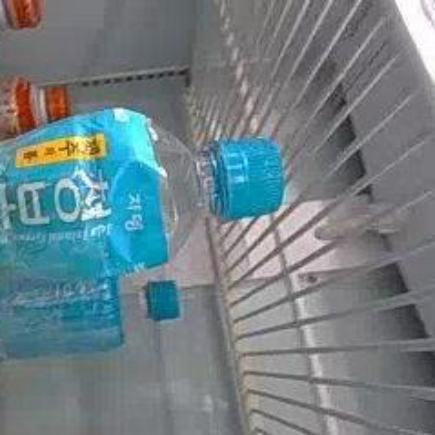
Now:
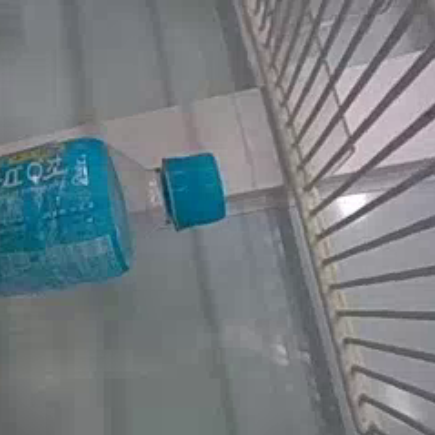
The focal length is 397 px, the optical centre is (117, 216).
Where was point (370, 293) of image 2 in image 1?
[266, 360]
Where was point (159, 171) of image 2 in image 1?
[145, 290]
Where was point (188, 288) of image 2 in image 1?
[147, 351]
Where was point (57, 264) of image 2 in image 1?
[86, 339]
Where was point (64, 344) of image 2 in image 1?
[54, 390]
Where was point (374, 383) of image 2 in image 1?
[264, 420]
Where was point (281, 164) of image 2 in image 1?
[213, 269]
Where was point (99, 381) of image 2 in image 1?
[78, 418]
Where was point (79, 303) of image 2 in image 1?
[67, 358]
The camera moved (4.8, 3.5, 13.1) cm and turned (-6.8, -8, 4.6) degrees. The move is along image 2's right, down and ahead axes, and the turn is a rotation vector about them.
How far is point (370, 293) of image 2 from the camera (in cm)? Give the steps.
In image 1: (266, 360)
Lens distortion: small
Corrected for the turn = (266, 360) rotated by (6.8, 8, -4.6) degrees = (336, 301)
Parallax in x = 336 - 370 = -34 px
Pixels from centre = 336 - 117 = 219 px
Depth = (focal length * move right - pixels from centre * move ahead) / parallax = (397 * 4.8 - 219 * 13.1) / (-34) = (1905.6 - 2868.9) / (-34) = -963.3 / (-34) = 28.3 cm
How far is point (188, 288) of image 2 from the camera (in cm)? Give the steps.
In image 1: (147, 351)
Lens distortion: small
Corrected for the turn = (147, 351) rotated by (6.8, 8, -4.6) degrees = (211, 298)
Parallax in x = 211 - 188 = 23 px
Pixels from centre = 211 - 117 = 94 px
Depth = (focal length * move right - pixels from centre * move ahead) / parallax = (397 * 4.8 - 94 * 13.1) / 23 = (1905.6 - 1231.4) / 23 = 674.2 / 23 = 29.3 cm
